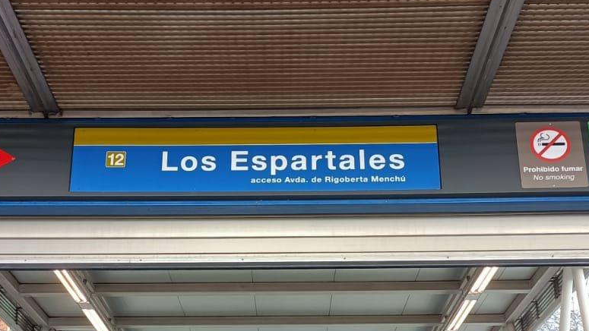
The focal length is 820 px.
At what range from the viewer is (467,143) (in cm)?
488

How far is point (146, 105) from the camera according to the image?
491 cm

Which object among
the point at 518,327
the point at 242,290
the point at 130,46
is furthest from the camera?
the point at 518,327

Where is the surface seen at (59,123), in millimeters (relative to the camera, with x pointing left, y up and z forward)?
(1415, 253, 4917)

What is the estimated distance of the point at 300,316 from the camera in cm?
1596

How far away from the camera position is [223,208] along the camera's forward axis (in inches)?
194

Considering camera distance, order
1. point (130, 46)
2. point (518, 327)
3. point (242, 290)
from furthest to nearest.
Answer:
point (518, 327) > point (242, 290) > point (130, 46)

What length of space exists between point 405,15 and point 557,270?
966cm

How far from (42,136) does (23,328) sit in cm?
1157

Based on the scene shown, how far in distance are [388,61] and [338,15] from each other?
1.74 ft

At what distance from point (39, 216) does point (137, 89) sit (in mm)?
1036

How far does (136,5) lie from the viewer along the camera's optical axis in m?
3.99

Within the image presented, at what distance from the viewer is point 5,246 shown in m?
4.96

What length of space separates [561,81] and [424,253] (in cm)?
127

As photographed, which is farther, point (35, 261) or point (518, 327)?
point (518, 327)

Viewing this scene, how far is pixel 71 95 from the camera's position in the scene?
478 cm

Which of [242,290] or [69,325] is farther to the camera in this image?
[69,325]

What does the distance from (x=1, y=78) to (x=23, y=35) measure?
0.50 m

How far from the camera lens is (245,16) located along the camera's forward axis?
4.09 meters

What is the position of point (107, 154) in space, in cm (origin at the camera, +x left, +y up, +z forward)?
(111, 6, 486)

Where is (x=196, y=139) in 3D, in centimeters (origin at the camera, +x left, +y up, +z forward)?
(59, 16, 491)

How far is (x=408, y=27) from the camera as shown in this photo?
4.20m

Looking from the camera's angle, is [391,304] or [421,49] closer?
[421,49]
